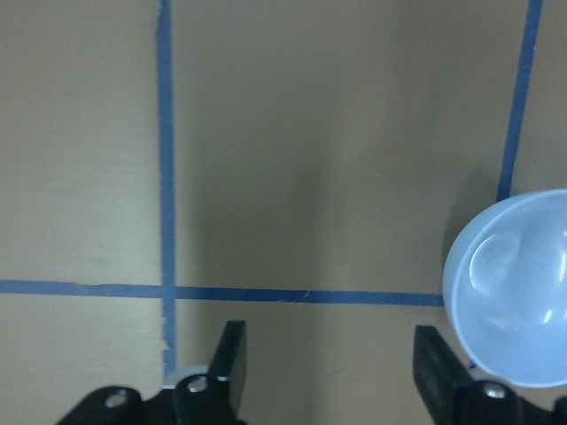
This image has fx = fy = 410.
Find the distance between the surface at x=86, y=331 and the camera. (Unit: millimeters) Number only.
309
What's the camera depth reading for the surface at x=337, y=119, in millimeters? Number only.
288
Check if the surface at x=525, y=284 is closer to camera than the surface at x=200, y=17.
No.
Estimate the distance that separates the surface at x=337, y=119 and the surface at x=305, y=237. (Unit: millimeters) Number only.
88
What is the depth value of the surface at x=305, y=237, in millimeters? Number only.
305
Estimate how far from the lens the surface at x=154, y=212 is. (Unit: millimeters) Number only.
294
Please report the distance between the lens and the surface at x=371, y=38. (Unit: millimeters) Number only.
278
